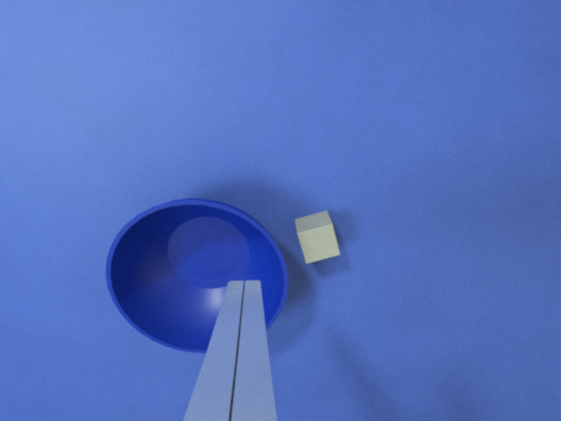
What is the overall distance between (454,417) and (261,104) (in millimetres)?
371

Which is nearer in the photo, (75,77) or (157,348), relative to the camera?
(75,77)

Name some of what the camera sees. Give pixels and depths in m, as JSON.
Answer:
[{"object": "cube", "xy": [317, 237], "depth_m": 0.232}, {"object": "bowl", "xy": [191, 269], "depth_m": 0.264}]

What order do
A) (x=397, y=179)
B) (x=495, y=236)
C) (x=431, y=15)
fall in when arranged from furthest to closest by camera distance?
(x=495, y=236) > (x=397, y=179) > (x=431, y=15)

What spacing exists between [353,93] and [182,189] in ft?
0.455

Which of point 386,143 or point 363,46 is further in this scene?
point 386,143

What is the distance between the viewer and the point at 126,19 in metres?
0.201

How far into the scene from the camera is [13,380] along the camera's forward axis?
0.308 metres

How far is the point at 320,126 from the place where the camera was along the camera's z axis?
0.229 metres

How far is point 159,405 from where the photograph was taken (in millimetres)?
327

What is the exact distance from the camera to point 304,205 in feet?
0.822

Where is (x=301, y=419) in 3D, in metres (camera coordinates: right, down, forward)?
(0.021, 0.217, 0.340)

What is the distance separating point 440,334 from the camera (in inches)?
11.90

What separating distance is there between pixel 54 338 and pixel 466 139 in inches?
14.83

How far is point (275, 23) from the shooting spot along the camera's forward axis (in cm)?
20.4

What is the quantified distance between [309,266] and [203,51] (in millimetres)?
176

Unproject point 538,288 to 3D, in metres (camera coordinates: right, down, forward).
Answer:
(0.225, 0.068, 0.286)

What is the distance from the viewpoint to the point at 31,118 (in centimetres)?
22.1
